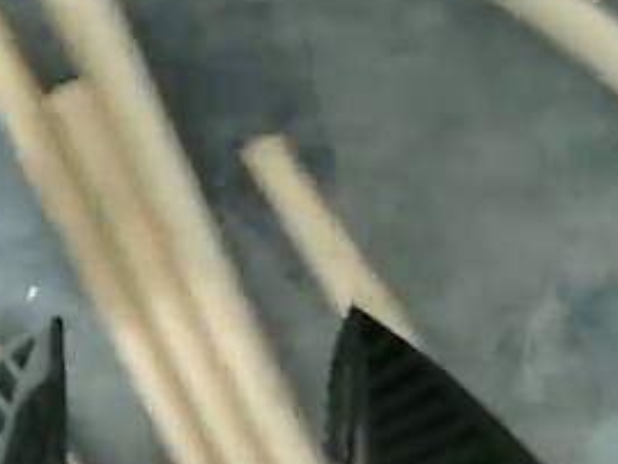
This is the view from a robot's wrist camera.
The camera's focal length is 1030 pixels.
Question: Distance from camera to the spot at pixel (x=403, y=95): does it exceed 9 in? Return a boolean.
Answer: false

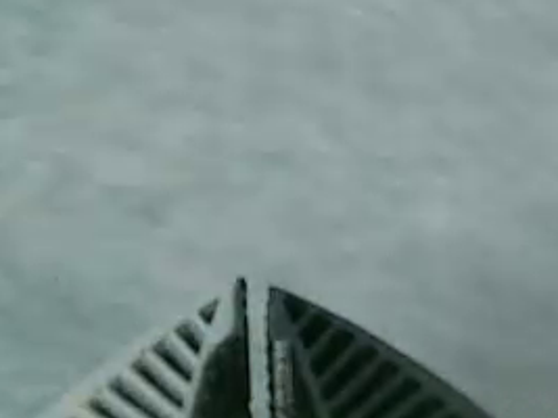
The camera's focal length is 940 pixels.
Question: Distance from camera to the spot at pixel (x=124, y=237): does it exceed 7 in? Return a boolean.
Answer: true

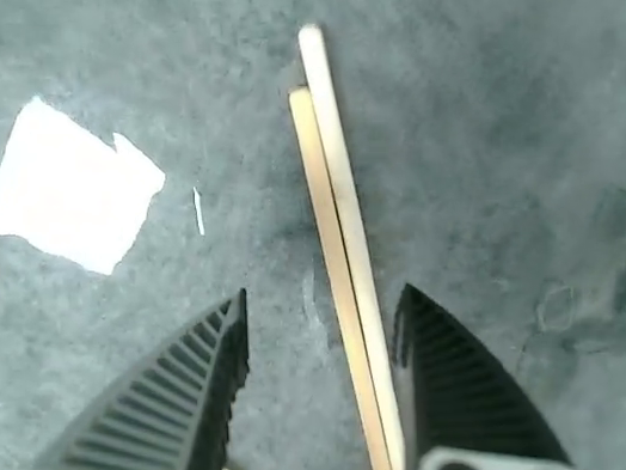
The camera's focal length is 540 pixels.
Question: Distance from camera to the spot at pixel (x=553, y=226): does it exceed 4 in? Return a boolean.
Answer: true

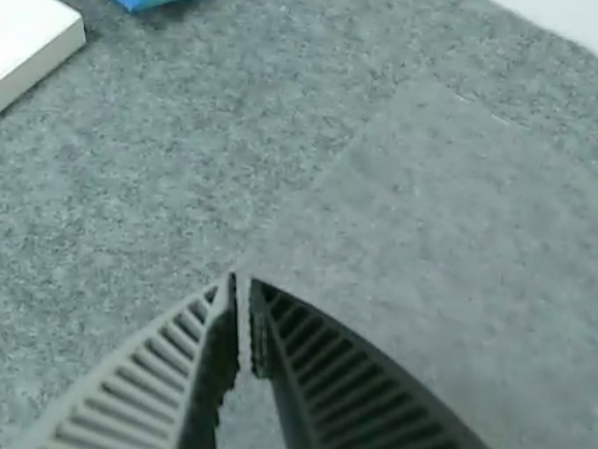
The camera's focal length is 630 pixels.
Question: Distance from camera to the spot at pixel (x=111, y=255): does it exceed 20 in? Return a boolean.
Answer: false

